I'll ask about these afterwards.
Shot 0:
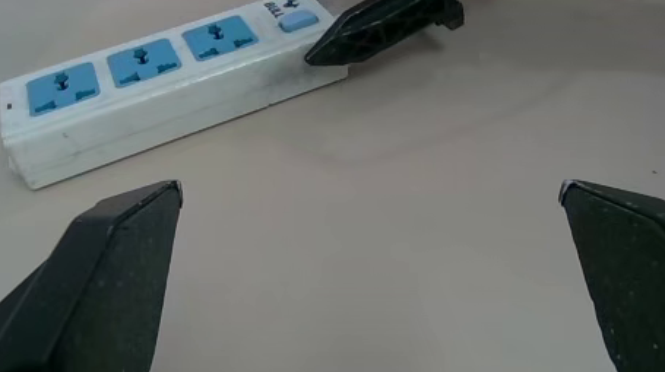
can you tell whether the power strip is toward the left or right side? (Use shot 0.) Left.
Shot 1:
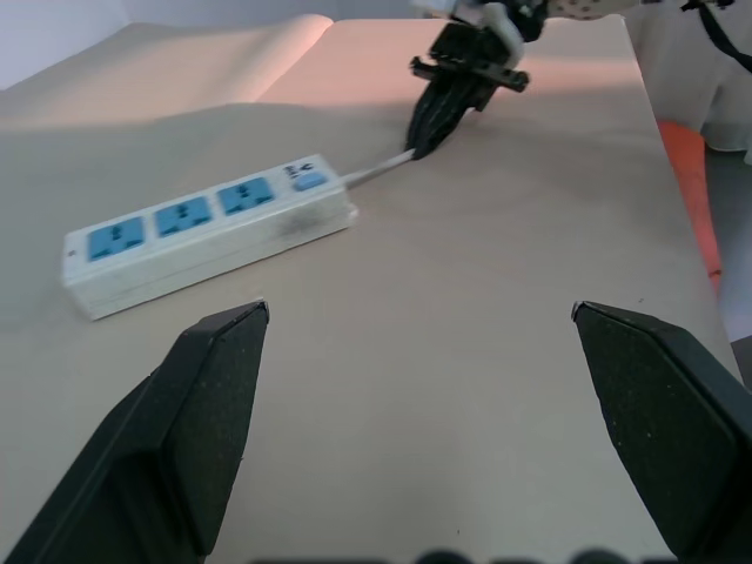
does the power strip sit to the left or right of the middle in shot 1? Left.
